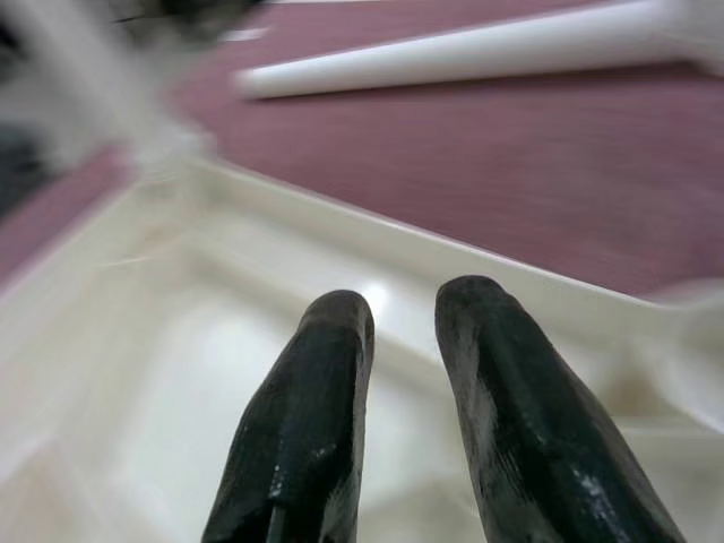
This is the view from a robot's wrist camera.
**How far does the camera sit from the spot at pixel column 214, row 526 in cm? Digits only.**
5.5

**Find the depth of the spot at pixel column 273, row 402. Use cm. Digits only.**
6.2

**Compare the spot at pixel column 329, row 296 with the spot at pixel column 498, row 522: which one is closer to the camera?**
spot at pixel column 498, row 522

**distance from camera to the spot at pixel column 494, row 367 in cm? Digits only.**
6.7

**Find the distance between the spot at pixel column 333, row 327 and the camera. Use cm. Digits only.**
7.5

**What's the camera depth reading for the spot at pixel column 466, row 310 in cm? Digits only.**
8.3

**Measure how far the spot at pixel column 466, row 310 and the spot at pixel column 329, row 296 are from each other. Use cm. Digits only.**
2.6

